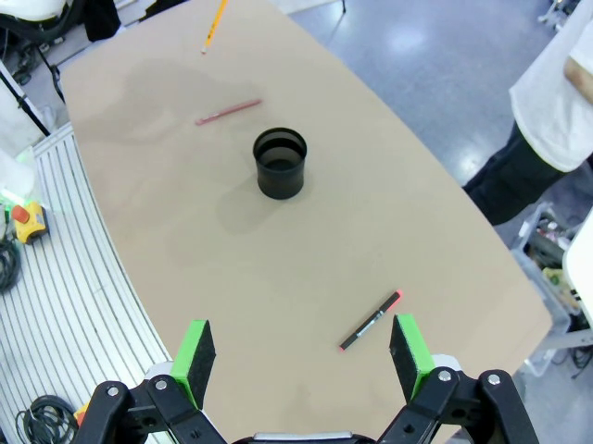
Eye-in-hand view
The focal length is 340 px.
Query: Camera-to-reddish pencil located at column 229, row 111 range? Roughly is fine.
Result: 25in
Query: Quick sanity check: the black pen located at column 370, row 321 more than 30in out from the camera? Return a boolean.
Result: false
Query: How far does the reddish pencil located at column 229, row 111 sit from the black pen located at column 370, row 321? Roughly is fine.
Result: 19in
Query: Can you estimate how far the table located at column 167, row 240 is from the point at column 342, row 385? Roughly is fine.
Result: 15in
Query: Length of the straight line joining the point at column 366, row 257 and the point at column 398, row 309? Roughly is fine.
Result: 4in
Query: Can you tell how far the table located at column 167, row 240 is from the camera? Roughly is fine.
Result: 22in
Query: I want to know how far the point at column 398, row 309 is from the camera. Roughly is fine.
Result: 21in
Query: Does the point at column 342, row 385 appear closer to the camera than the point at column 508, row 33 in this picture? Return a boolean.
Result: true
